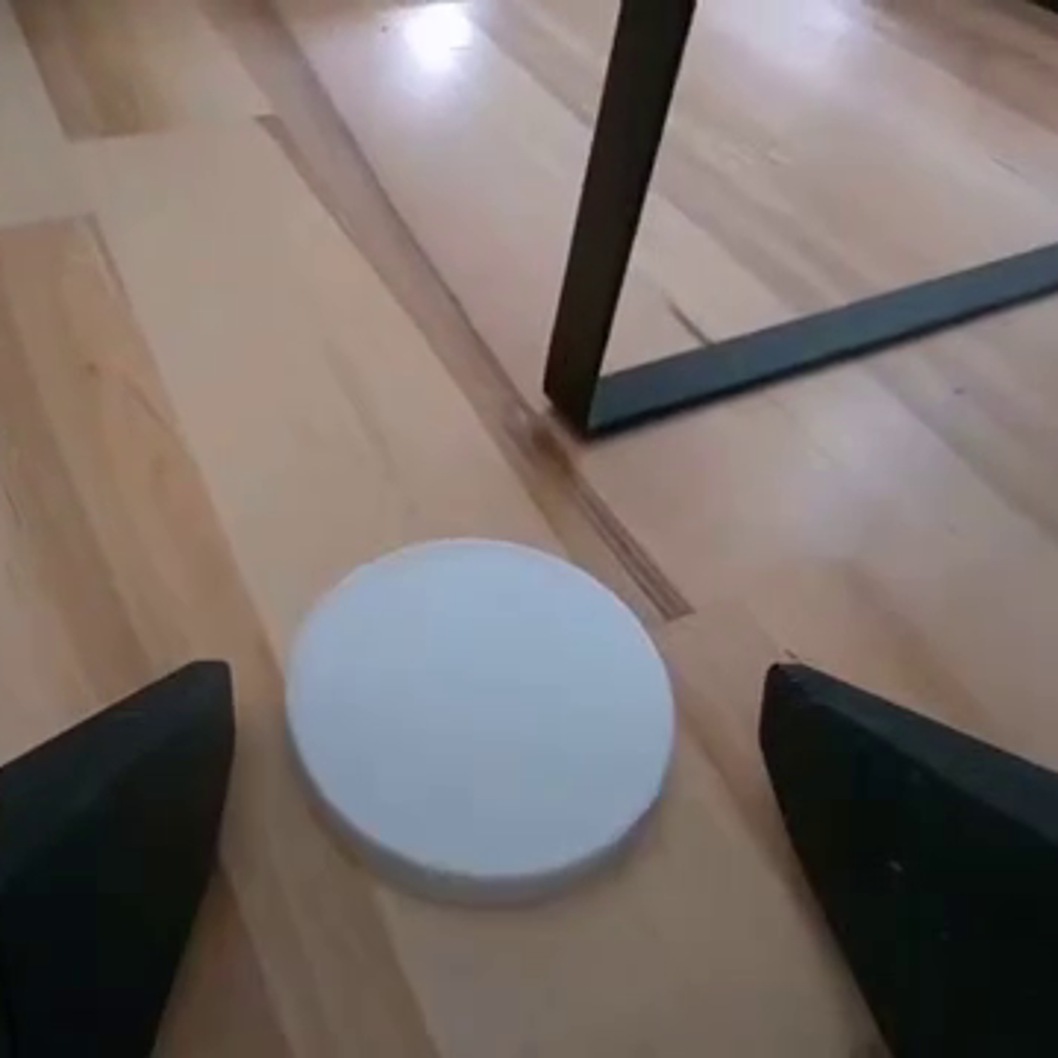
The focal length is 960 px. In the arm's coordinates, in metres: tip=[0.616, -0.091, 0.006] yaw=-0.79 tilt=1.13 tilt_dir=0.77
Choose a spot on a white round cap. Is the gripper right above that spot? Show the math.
White round cap: pixel (480, 709)
Going straight down, the gripper lands at: (508, 716)
Error right in the image ≈ -0.004 m
Error up in the image ≈ 0.001 m
Image right, in the arm's axes = (cos(yaw), sin(yaw)) = (cos(-0.79), sin(-0.79)) = (0.704, -0.710)
Image up, in the arm's axes = (-sin(yaw), cos(yaw)) = (0.710, 0.704)
Move = error right * image right + error up * image up = -0.004 * (0.704, -0.710) + 0.001 * (0.710, 0.704) = (-0.002, 0.004) m
Target = tip + move = (0.616, -0.091) + (-0.002, 0.004) = (0.614, -0.087) m
Distance to move = sqrt((-0.002)^2 + 0.004^2) = 0.004 m
Lined up (within 0.02 m)? 0.004 < 0.02, so yes
